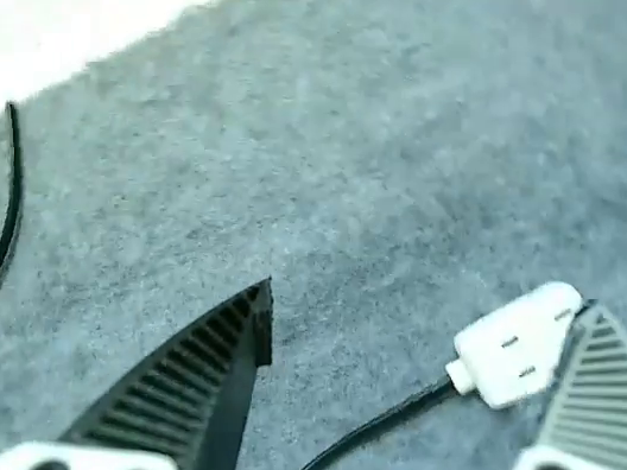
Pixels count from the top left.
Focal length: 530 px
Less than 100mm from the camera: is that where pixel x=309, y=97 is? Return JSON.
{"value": false}

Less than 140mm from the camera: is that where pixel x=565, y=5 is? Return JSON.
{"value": false}

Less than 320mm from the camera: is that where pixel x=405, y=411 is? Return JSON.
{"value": true}

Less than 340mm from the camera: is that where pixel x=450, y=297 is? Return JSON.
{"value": true}

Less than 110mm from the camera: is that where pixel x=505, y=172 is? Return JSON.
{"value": false}

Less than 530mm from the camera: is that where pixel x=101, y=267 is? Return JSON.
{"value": true}

